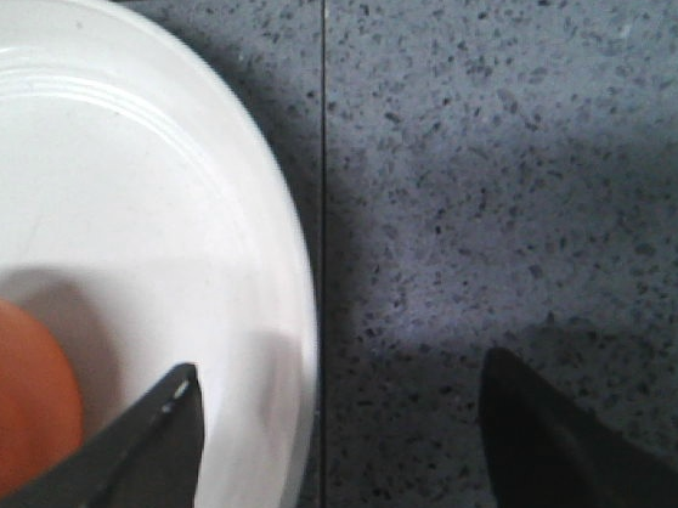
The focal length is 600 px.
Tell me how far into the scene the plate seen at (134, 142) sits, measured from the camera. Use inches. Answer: 6.5
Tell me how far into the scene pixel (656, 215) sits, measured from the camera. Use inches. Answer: 5.5
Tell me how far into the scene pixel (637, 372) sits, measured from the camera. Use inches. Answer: 5.3
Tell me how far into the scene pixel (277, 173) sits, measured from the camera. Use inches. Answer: 5.2
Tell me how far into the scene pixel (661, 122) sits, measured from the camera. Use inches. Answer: 5.7
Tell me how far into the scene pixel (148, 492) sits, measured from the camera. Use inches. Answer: 3.3
